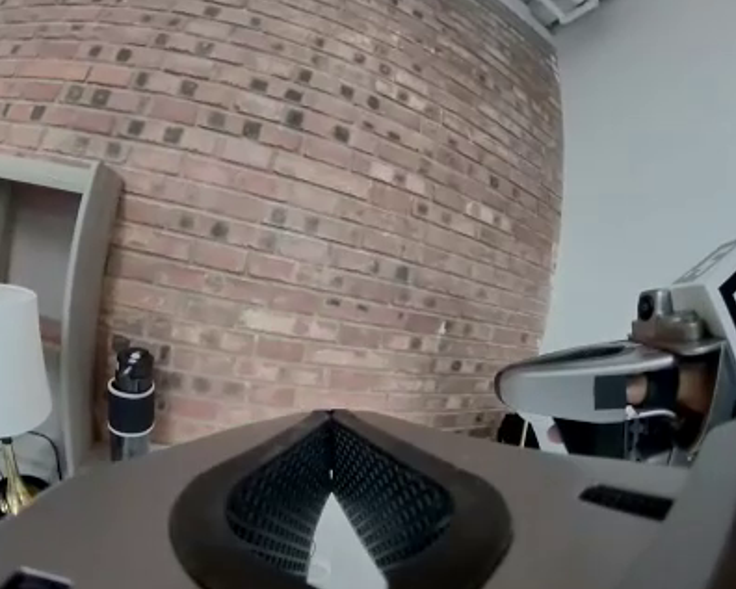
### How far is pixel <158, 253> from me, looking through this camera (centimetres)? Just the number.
47.0

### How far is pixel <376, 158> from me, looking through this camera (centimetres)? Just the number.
64.9

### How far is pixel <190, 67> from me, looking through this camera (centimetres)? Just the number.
43.3

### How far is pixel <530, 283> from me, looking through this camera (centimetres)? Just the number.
95.5

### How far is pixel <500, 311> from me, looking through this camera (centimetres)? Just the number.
89.7

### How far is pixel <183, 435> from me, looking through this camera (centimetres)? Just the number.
52.9

